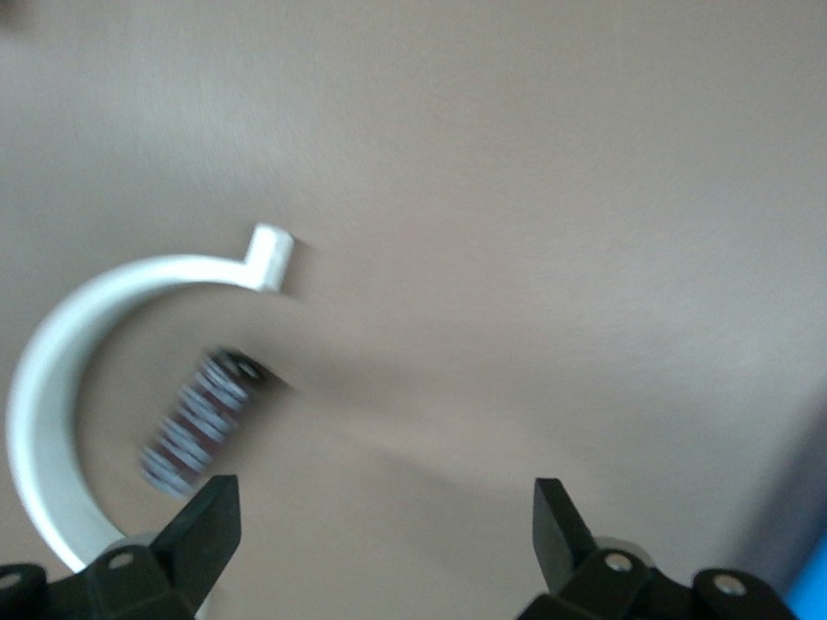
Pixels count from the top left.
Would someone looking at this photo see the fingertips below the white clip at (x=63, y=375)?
yes
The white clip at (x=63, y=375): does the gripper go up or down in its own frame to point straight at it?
up
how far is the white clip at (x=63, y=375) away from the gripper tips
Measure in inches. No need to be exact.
7
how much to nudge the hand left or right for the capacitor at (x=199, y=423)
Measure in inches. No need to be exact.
left by 3
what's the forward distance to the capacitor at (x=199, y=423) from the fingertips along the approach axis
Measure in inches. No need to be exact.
2
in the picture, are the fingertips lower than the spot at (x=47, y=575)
no
